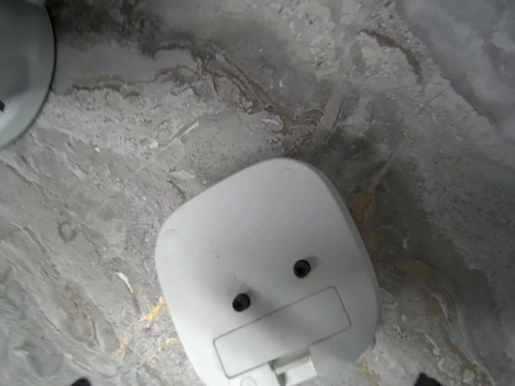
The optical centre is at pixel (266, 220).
Query: Along the camera axes (x right, y down, z forward), how far is the white alarm from the camera in each direction? Give signed values in cm.
Result: (0.2, 2.5, 13.8)
